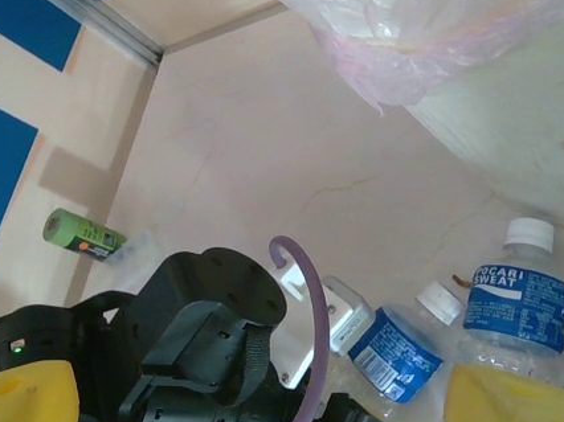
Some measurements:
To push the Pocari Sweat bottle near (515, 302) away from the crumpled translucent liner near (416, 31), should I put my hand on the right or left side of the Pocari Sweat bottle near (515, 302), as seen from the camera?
left
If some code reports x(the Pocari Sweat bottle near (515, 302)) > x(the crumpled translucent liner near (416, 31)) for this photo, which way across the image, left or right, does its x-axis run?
right
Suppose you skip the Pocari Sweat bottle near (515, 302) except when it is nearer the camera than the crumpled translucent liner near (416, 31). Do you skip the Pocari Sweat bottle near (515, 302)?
yes
